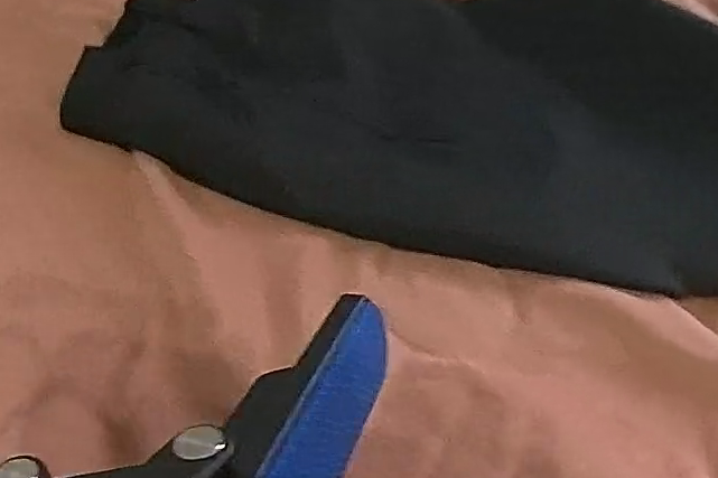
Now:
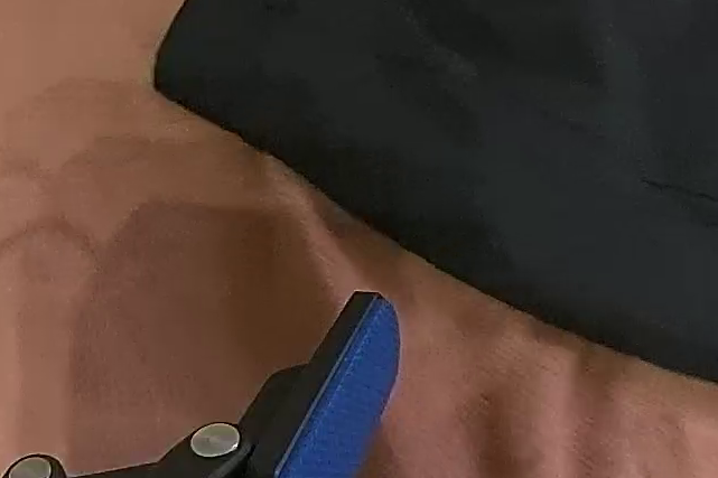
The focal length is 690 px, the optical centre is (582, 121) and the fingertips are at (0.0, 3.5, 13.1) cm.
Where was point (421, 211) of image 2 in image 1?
[235, 175]
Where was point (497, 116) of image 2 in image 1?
[271, 110]
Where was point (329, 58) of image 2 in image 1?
[167, 89]
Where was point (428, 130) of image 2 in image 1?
[231, 123]
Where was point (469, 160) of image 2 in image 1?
[255, 138]
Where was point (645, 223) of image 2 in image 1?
[381, 162]
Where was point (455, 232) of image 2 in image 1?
[257, 185]
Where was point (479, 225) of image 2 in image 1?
[272, 179]
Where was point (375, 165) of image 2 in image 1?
[206, 150]
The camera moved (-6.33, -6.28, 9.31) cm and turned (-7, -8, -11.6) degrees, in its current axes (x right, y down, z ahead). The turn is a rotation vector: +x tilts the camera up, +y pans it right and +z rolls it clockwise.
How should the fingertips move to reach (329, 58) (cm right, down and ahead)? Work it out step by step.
In image 1: (167, 89)
Lens distortion: too large to triangulate
Depth ≈ 19.3 cm
Right of the camera ≈ -7.5 cm
Down from the camera ≈ -1.9 cm
Offset = (right, down, depth) - fingertips = (-7.5, -1.9, 19.3) - (0.0, 3.5, 13.1) = (-7.5, -5.4, 6.2) cm
Between the fingers? no
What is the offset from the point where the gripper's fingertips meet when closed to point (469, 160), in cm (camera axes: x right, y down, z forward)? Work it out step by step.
In image 1: (255, 138)
Lens distortion: significant, but it mostly cancels in the depth
With the camera's turn undone = (255, 138) rotated by (7, 8, 11.6) degrees = (375, 1)
Parallax in y = 1 - 160 = -159 px
Pixels from centre = 1 - 121 = -120 px
Depth = (focal length × move down - pixels from centre × move ahead) / parallax = (690 × (-6.28) - (-120) × 9.31) / (-159) = (-4333.2 - (-1117.2)) / (-159) = -3216 / (-159) = 20.2 cm
Right of the camera = (x - centre x) × depth / focal length = (469 - 582) × 20.2 / 690 = -3.3 cm
Down from the camera = (y - centre y) × depth / focal length = (160 - 121) × 20.2 / 690 = 1.1 cm
Offset = (right, down, depth) - fingertips = (-3.3, 1.1, 20.2) - (0.0, 3.5, 13.1) = (-3.3, -2.4, 7.1) cm
Between the fingers? no
